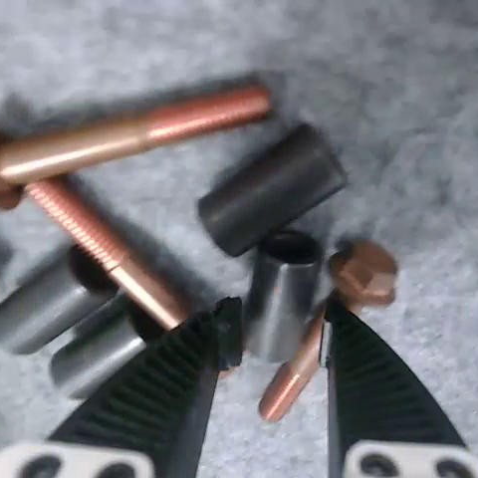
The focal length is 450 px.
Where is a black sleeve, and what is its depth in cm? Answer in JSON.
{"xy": [271, 199], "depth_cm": 10.6}
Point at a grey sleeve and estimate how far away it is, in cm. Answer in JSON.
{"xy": [281, 293], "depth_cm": 11.9}
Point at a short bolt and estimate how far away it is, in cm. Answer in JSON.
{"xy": [362, 272], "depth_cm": 11.8}
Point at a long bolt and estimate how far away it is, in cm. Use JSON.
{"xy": [126, 134], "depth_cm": 10.5}
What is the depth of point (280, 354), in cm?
12.9
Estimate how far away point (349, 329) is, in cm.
11.5
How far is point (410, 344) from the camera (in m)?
0.149
